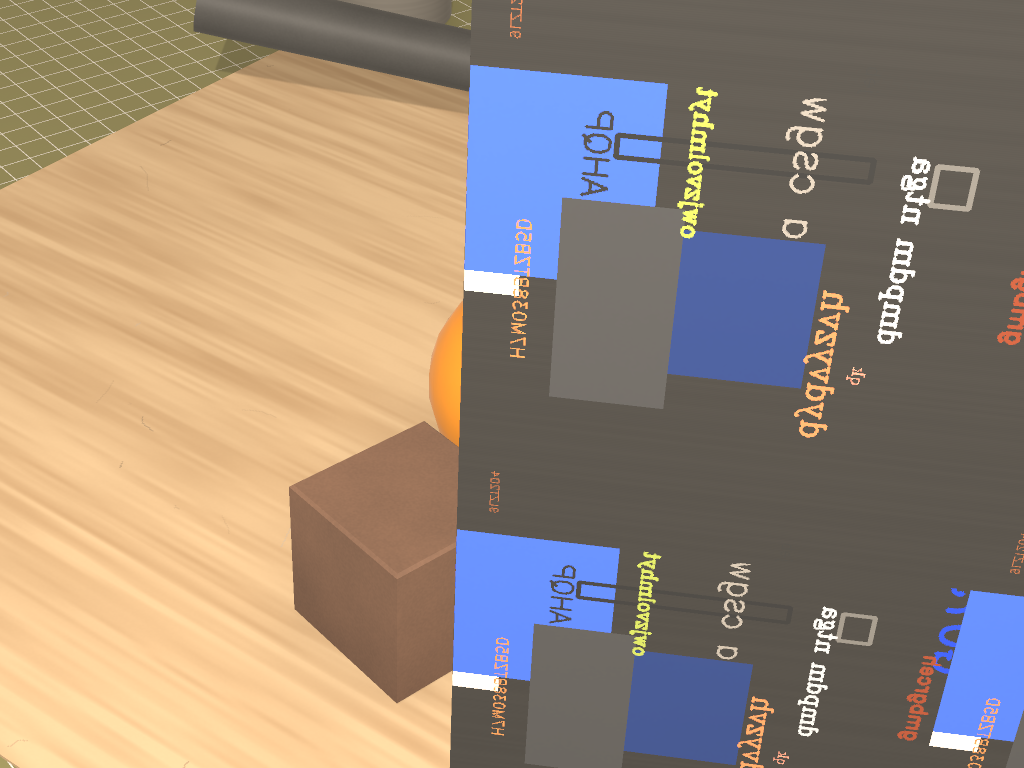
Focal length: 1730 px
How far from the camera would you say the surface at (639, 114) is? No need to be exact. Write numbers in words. Twenty-three centimetres.
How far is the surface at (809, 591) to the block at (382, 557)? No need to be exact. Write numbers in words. Sixteen centimetres.
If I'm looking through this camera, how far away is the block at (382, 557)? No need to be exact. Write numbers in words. Forty-one centimetres.
